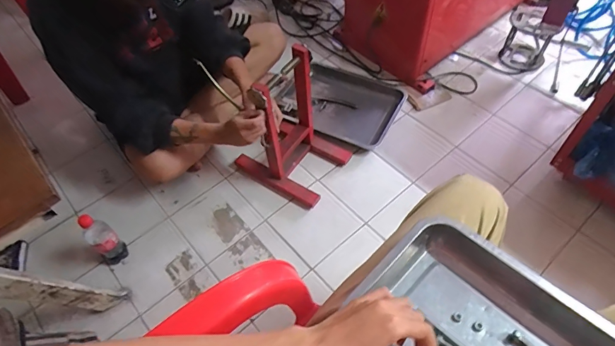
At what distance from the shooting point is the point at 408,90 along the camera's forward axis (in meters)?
1.547

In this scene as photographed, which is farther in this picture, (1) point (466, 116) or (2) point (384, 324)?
(1) point (466, 116)

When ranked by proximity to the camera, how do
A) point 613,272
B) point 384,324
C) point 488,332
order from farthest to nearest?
point 613,272, point 488,332, point 384,324

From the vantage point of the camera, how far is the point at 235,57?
1236 millimetres

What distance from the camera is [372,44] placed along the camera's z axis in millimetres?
1613

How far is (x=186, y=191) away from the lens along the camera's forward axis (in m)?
1.311

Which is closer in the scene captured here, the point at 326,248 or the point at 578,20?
the point at 326,248

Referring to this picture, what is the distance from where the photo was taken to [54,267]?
1172mm

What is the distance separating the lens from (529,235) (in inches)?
45.95

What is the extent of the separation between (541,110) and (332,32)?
933 millimetres

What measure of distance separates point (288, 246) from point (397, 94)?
738 millimetres

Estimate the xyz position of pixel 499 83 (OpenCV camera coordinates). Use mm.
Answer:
(757, -353, 1610)

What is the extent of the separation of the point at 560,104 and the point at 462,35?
21.19 inches

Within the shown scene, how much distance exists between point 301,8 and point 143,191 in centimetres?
122.8

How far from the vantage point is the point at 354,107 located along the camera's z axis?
154.4 centimetres

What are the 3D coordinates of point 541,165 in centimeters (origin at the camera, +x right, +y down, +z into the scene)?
(76.4, -2.4, 133.0)

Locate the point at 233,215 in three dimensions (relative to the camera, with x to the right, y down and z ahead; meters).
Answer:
(-0.225, 0.131, 1.246)

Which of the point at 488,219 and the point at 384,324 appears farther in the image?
the point at 488,219

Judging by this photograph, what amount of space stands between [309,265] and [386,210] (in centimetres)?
28.7

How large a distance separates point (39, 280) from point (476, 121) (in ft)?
4.545

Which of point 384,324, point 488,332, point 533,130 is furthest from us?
point 533,130

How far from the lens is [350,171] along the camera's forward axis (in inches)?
52.08

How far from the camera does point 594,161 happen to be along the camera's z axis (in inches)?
44.37
